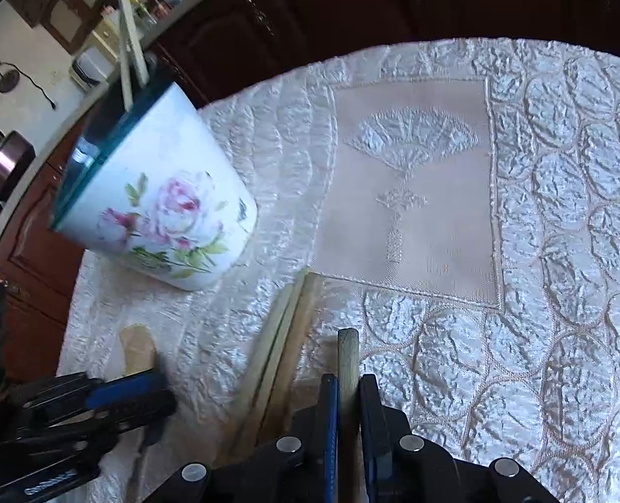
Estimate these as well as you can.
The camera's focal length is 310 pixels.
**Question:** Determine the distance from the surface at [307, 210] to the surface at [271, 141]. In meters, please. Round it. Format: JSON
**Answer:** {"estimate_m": 0.08}

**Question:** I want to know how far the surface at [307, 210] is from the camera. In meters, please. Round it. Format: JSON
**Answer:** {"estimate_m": 0.19}

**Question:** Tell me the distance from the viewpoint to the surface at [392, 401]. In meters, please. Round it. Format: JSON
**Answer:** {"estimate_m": 0.11}

